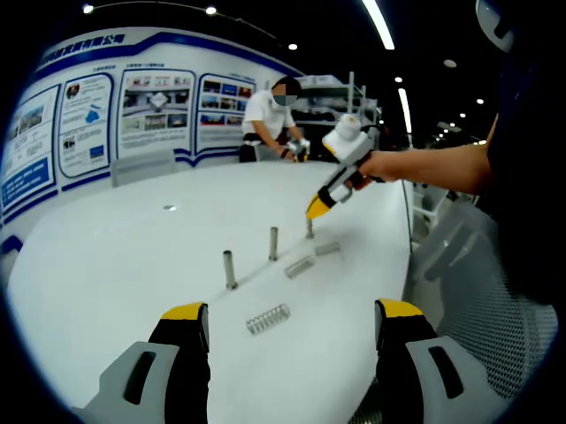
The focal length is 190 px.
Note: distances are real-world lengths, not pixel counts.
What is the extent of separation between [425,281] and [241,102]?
2822 mm

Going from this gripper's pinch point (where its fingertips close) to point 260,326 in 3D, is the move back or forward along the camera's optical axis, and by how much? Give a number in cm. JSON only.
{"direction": "forward", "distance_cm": 7.0}

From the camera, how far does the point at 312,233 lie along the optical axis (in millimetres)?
379

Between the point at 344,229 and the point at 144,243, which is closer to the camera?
the point at 144,243

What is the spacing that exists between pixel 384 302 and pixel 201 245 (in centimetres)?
32.0

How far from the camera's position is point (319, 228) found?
1.408 feet

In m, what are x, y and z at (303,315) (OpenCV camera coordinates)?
(0.019, 0.120, 0.205)

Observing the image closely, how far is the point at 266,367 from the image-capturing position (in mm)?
139

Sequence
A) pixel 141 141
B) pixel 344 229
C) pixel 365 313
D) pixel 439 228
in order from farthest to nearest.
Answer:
pixel 141 141 → pixel 344 229 → pixel 439 228 → pixel 365 313

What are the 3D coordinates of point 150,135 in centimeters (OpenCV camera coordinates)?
(-149.1, -88.7, 149.4)

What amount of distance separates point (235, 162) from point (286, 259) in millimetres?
2533

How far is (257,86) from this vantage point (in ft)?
7.713

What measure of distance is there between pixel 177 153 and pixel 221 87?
3.457 feet

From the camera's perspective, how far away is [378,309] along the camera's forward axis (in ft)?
0.299

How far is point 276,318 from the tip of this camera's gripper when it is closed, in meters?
0.105

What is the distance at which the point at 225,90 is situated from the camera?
6.506 ft

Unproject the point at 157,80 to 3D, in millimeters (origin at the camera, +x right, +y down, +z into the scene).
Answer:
(-1422, -1492, 1257)

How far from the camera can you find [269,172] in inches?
40.53

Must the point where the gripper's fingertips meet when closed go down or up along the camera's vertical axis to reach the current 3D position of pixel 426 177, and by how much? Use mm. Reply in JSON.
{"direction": "up", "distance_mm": 124}

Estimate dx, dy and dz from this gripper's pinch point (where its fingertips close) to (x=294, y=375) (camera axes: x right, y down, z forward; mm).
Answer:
(3, 93, 16)

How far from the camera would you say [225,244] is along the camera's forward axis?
33.8cm

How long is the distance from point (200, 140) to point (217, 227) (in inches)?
83.62

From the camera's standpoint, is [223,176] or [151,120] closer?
[223,176]

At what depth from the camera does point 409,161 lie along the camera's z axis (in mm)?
256

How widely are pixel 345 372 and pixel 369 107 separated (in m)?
3.746

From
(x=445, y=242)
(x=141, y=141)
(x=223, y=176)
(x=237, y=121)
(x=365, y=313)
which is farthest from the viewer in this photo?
(x=237, y=121)

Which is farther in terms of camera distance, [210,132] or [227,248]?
[210,132]
